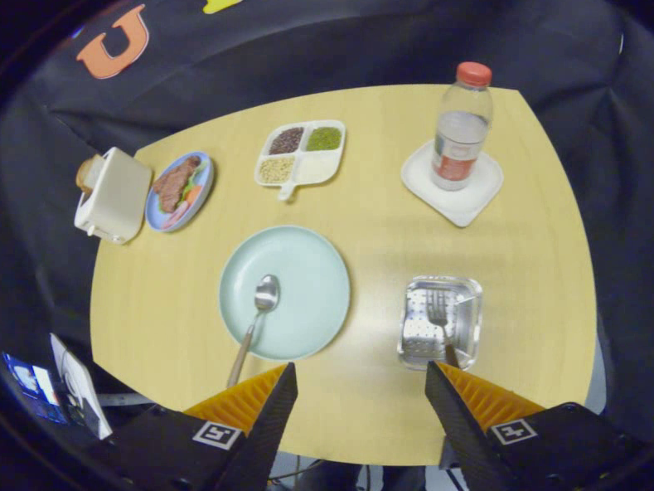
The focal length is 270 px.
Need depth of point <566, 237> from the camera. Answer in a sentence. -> Point <566, 237> is at a depth of 0.279 metres.
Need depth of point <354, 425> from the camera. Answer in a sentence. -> Point <354, 425> is at a depth of 0.277 metres.
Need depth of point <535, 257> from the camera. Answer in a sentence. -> Point <535, 257> is at a depth of 0.287 metres.
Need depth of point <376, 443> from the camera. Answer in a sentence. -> Point <376, 443> is at a depth of 0.257 metres.
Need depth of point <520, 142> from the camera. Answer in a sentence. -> Point <520, 142> is at a depth of 0.359 metres.
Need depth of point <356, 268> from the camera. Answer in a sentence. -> Point <356, 268> is at a depth of 0.359 metres.
